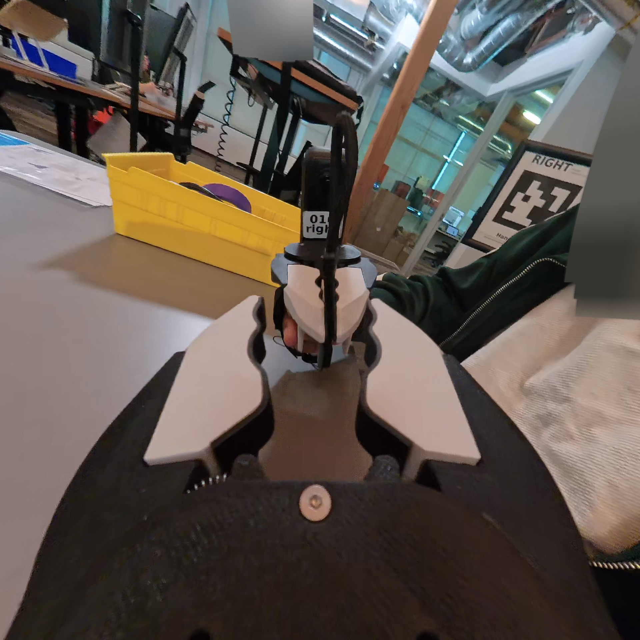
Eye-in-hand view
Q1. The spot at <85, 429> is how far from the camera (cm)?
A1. 17.6 cm

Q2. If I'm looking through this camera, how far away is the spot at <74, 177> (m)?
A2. 0.499 m

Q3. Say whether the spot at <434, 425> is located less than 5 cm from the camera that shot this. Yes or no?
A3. no

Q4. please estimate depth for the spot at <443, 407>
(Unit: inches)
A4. 2.9 in

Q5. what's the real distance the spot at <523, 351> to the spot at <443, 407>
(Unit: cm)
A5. 28.6 cm

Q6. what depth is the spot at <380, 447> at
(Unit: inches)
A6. 2.8 in

